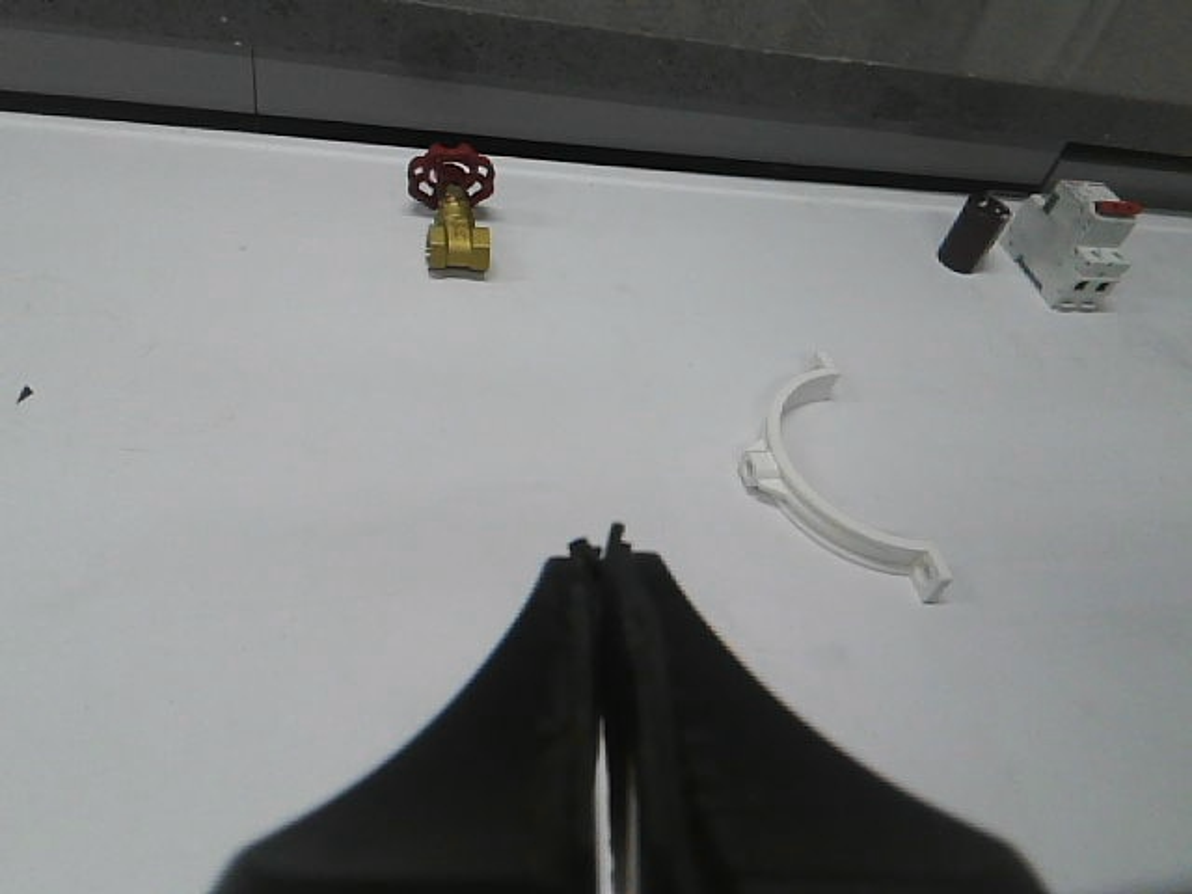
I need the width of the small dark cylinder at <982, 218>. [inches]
That'd be about 1.1 in.

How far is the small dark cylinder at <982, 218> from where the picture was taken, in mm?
It's 606 mm away.

